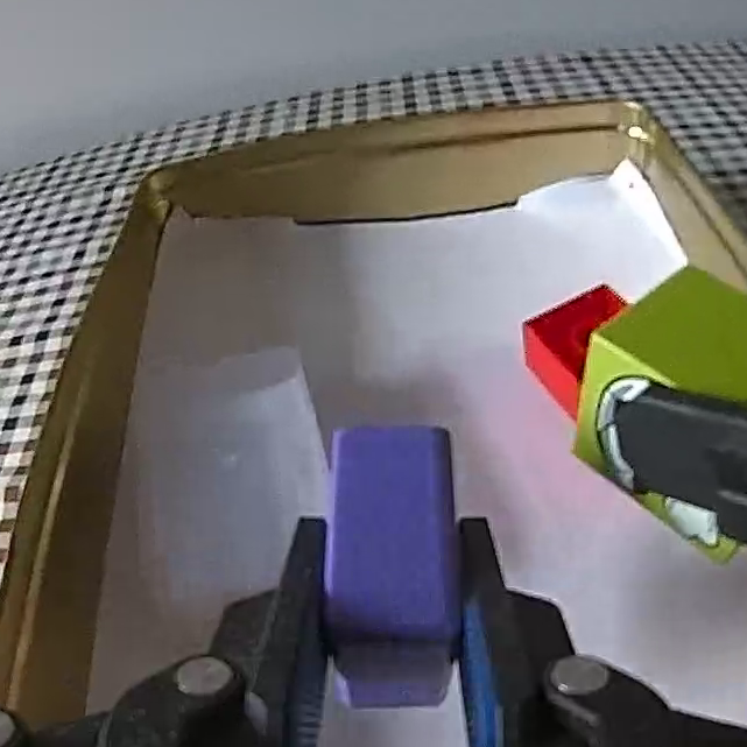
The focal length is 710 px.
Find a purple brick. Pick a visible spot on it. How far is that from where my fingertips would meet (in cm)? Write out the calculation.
Where the fingertips would meet: at (386, 545), depth ≈ 13.1 cm
Purple brick: at (393, 555), depth ≈ 9.8 cm
Ahead = object depth − fingertip depth = 9.8 − 13.1 = -3.3 cm
Right of the fingertips ≈ 0.1 cm
Down from the fingertips ≈ -0.7 cm
Total distance = √(ahead² + right² + down²) = √((-3.3)² + 0.1² + (-0.7)²) = 3.4 cm
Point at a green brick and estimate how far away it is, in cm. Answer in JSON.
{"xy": [697, 335], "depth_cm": 10.8}
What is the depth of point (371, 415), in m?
0.211
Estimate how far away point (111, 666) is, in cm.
16.0
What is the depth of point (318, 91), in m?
0.416
